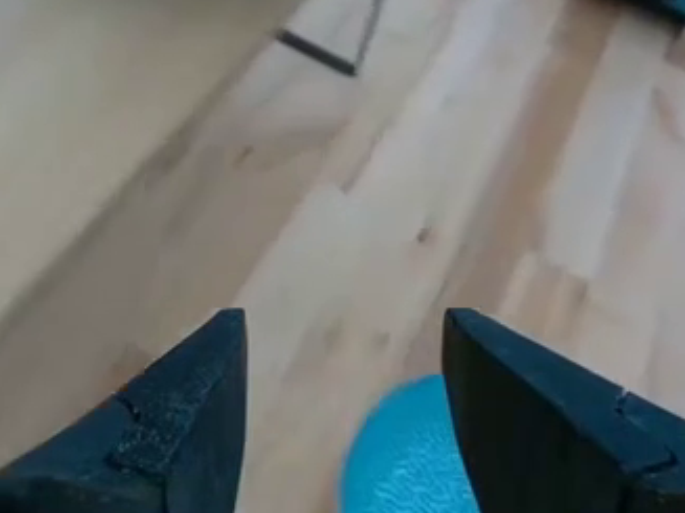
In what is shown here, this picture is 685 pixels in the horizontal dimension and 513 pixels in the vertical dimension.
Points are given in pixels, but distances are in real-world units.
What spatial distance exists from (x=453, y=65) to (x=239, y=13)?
0.901ft

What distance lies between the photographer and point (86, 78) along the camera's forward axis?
235 mm

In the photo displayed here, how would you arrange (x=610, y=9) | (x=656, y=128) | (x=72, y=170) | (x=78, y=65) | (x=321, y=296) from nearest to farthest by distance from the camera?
(x=72, y=170)
(x=78, y=65)
(x=321, y=296)
(x=656, y=128)
(x=610, y=9)

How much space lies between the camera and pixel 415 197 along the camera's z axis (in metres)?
0.438

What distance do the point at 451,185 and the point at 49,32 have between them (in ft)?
0.910

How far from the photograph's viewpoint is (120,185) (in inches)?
8.53

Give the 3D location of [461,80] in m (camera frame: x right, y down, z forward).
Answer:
(0.087, -0.130, 0.504)

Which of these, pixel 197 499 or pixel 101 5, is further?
pixel 101 5

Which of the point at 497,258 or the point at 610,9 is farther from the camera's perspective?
the point at 610,9

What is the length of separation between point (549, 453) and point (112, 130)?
7.60 inches

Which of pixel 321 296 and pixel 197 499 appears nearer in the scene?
pixel 197 499

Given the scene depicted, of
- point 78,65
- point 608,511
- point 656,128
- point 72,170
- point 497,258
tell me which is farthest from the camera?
point 656,128

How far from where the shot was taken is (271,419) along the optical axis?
1.126 ft

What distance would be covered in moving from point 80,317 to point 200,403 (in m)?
0.302

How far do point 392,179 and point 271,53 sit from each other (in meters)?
0.131

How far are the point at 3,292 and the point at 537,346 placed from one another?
15.7 cm

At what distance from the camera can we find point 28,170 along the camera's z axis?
0.211 m

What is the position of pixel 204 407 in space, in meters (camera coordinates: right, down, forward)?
(-0.015, 0.016, 0.071)

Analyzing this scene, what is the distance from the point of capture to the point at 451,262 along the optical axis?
0.418m

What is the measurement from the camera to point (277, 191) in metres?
0.416

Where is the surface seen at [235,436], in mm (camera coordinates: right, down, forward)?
(-14, 24, 90)

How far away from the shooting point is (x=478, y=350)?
92mm

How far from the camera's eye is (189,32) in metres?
0.258
